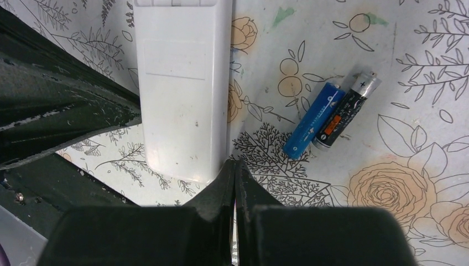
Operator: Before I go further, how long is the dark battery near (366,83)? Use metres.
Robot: Approximately 0.042 metres.
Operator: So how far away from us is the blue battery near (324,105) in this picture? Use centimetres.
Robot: Approximately 11.5 centimetres.
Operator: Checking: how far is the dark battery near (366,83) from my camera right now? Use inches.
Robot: Approximately 4.2 inches.
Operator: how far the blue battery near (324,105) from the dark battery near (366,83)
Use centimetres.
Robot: Approximately 2.0 centimetres.
